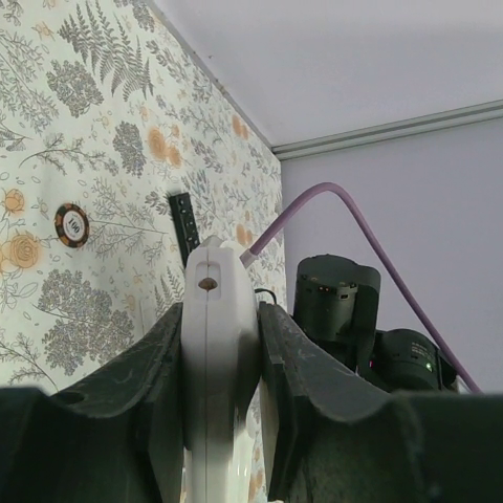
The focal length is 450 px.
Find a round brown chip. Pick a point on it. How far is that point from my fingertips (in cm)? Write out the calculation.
Where the fingertips would meet: pixel (230, 313), depth ≈ 14.9 cm
Round brown chip: pixel (71, 223), depth ≈ 40.0 cm
Ahead = object depth − fingertip depth = 40.0 − 14.9 = 25.1 cm
Right of the fingertips ≈ -14.5 cm
Down from the fingertips ≈ -4.8 cm
Straight-line distance = √(ahead² + right² + down²) = √(25.1² + (-14.5)² + (-4.8)²) = 29.4 cm
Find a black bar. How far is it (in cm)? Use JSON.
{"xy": [182, 223], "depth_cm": 56.8}
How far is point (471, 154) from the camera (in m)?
0.900
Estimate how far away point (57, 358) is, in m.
0.371
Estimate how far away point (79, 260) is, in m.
0.406
